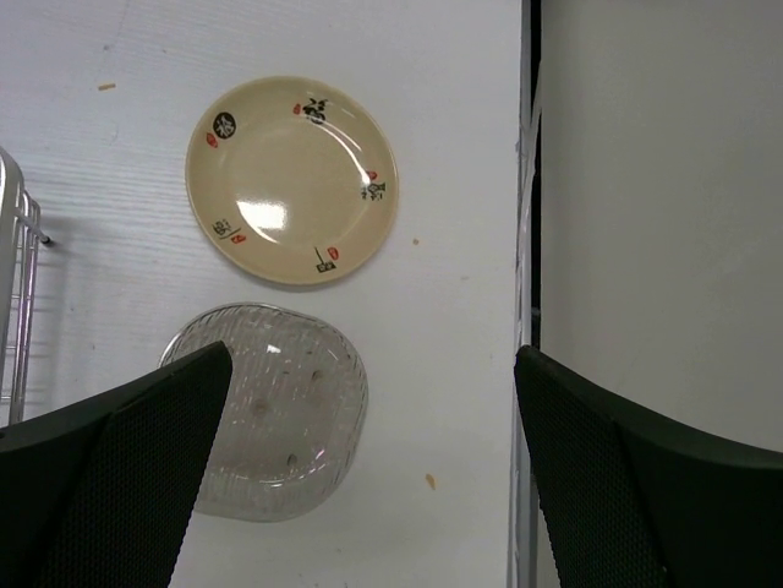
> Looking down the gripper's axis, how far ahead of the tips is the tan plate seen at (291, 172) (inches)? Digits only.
8.7
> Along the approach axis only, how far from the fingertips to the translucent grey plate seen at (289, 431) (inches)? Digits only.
2.6
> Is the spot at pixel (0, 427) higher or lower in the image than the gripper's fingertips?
lower
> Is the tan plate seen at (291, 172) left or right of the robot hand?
left
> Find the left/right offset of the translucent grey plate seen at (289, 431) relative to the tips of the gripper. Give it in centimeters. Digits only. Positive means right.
-7.0
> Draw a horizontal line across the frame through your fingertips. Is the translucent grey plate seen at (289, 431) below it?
yes
